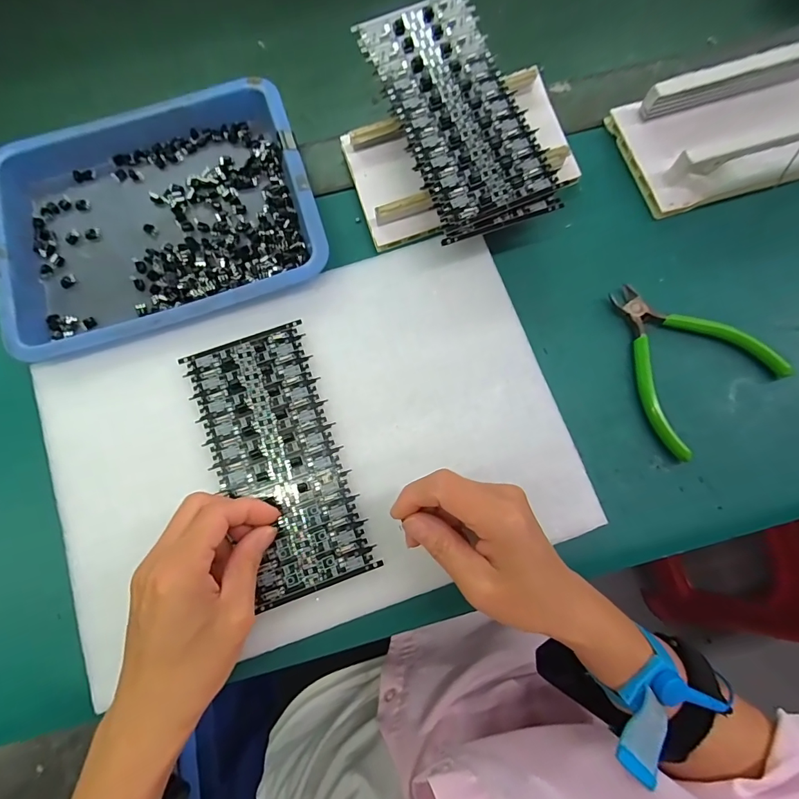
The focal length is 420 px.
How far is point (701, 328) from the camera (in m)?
0.275
